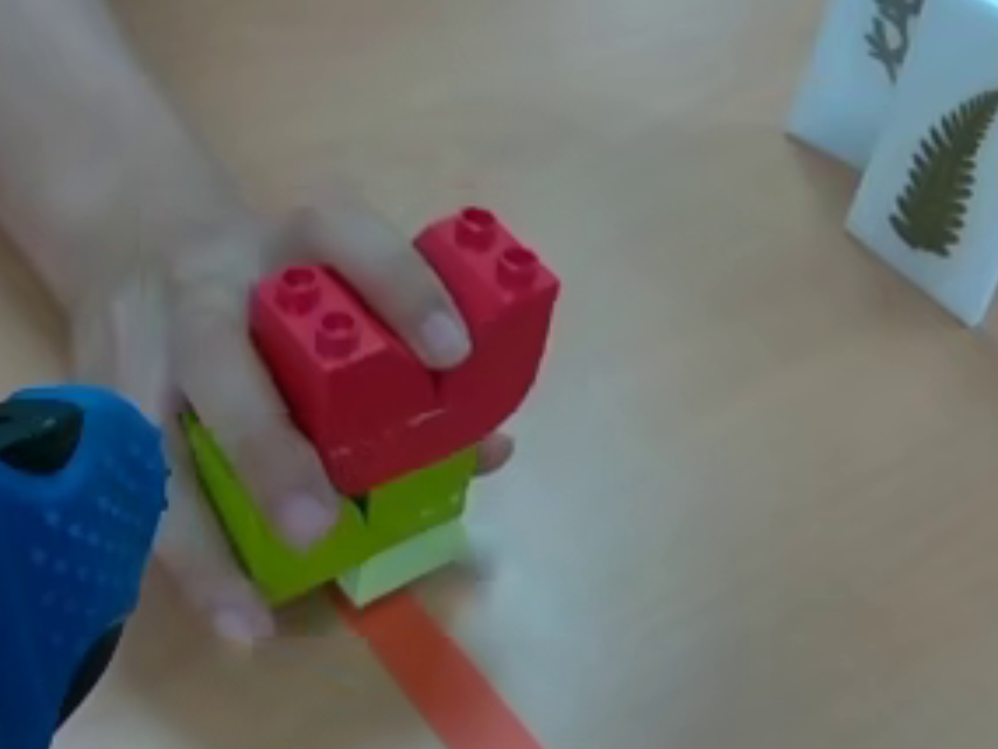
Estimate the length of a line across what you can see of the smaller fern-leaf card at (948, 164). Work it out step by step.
Real size ≈ 5.7 cm
Endpoints: (918, 246), (974, 95)
Size in pixels = √((974 − 918)² + (246 − 95)²) = 161 px
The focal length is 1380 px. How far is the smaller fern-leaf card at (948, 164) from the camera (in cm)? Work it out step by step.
Distance = focal length × real size / size in pixels = 1380 × 5.7 / 161 = 48.9 cm
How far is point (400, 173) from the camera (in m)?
0.49
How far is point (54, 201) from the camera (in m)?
0.38
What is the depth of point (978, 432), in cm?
45.1
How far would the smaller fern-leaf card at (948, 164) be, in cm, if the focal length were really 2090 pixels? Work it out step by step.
Distance = focal length × real size / size in pixels = 2090 × 5.7 / 161 = 74.0 cm
